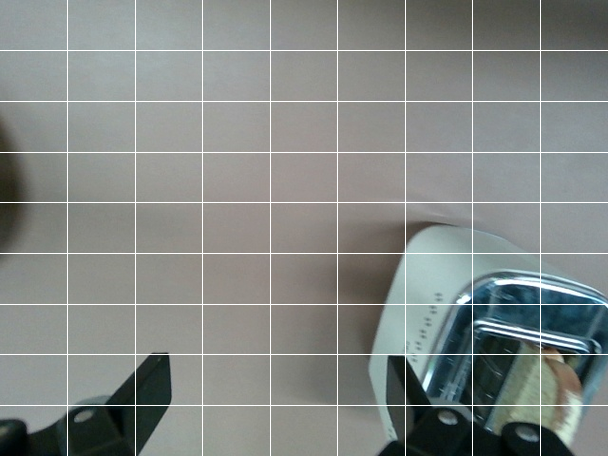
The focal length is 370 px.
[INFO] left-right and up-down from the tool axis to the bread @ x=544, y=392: 20.6 cm to the right, then 8.8 cm down
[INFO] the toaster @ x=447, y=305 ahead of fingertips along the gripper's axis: 15.1 cm
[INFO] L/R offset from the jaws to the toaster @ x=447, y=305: 13.4 cm to the right
